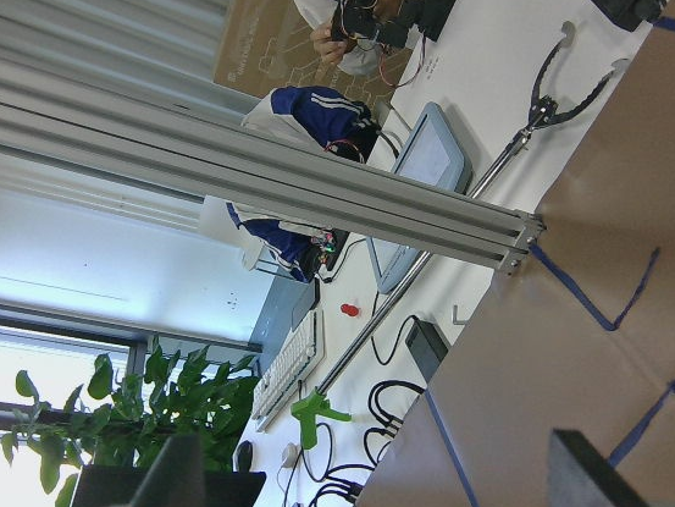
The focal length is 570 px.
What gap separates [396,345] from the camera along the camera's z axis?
37.92 inches

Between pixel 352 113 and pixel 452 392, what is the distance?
1.04m

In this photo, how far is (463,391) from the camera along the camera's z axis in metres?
0.67

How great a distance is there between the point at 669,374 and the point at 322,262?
971 mm

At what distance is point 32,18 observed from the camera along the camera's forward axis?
9.716 ft

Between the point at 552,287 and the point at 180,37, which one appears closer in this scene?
the point at 552,287

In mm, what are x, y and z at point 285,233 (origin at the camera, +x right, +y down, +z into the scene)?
(-158, -59, 1707)

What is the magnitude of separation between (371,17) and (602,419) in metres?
0.89

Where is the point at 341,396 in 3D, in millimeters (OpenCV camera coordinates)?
(7, 279, 1116)

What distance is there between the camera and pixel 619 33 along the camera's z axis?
660 mm

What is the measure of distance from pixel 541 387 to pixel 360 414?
52.4 cm

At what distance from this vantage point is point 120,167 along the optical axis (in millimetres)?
471

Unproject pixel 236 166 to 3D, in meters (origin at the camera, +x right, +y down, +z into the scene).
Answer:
(-0.087, -0.075, 0.486)

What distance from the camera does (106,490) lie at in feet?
3.15

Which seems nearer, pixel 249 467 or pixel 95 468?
pixel 95 468

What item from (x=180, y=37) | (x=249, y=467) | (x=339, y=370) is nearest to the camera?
(x=339, y=370)

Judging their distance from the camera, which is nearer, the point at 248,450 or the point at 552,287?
the point at 552,287

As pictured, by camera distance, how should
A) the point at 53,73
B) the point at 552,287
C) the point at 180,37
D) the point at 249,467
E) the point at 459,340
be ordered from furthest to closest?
the point at 180,37 > the point at 249,467 > the point at 459,340 > the point at 552,287 > the point at 53,73

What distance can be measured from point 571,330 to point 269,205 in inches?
11.97

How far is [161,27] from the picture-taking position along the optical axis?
10.126ft

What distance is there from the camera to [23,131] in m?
0.44

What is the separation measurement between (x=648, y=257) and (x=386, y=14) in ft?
2.79

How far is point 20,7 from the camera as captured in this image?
115.31 inches
